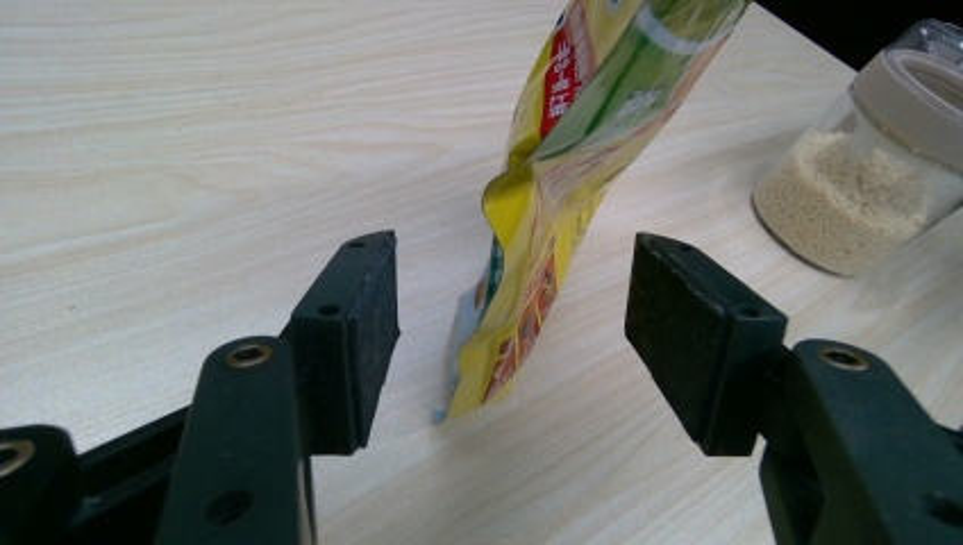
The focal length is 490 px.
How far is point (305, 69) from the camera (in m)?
0.260
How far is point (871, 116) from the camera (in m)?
0.228
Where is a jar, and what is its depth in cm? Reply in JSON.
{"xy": [864, 171], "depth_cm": 23.9}
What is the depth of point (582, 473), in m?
0.164
